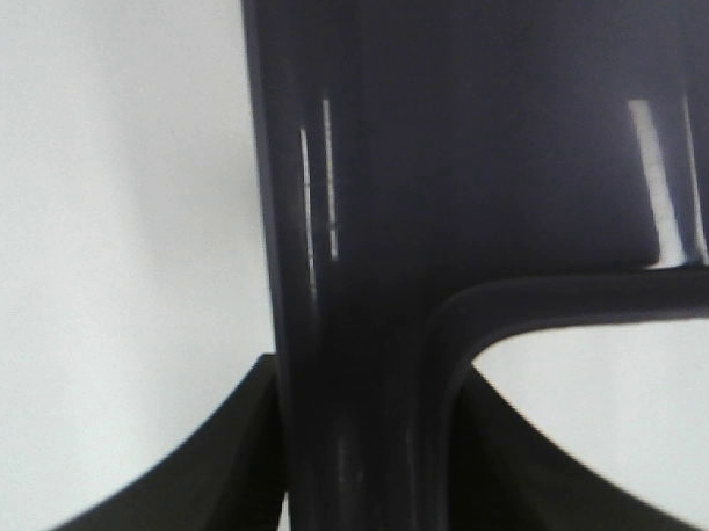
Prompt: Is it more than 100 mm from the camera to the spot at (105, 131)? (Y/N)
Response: Y

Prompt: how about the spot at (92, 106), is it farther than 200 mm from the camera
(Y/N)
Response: N

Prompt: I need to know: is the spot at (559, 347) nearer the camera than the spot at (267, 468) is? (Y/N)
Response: N

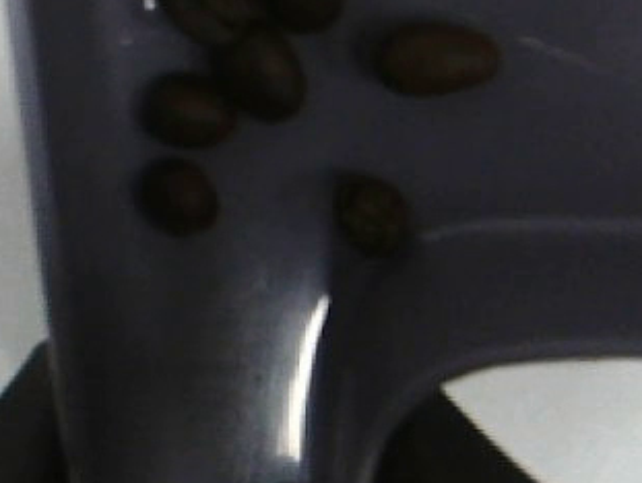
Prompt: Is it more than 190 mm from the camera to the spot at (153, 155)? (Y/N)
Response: N

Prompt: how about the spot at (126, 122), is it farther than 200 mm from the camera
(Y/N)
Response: N

